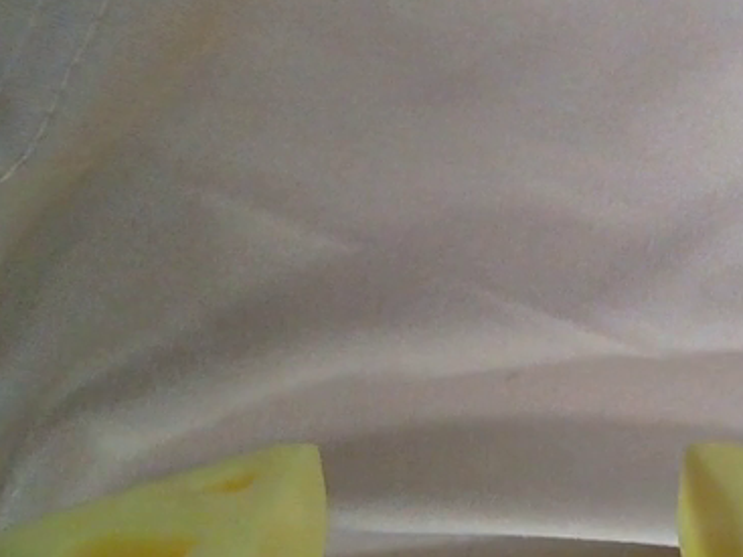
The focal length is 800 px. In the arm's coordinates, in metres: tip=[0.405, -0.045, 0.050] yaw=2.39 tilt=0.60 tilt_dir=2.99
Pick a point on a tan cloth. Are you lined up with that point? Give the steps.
Tan cloth: pixel (523, 98)
Spot straight below the gripper: (390, 390)
Gap right in the picture ≈ 0.023 m
Gap up in the picture ≈ 0.045 m
Picture right, in the arm's axes = (cos(yaw), sin(yaw)) = (cos(2.39), sin(2.39)) = (-0.731, 0.683)
Picture up, in the arm's axes = (-sin(yaw), cos(yaw)) = (-0.683, -0.731)
Move = gap right · picture right + gap up · picture up = 0.023 · (-0.731, 0.683) + 0.045 · (-0.683, -0.731) = (-0.048, -0.017) m
New position = tip + move = (0.405, -0.045) + (-0.048, -0.017) = (0.357, -0.062) m
Length of the move = √((-0.048)² + (-0.017)²) = 0.051 m
Lined up (within 0.02 m)? 0.051 ≥ 0.02, so no
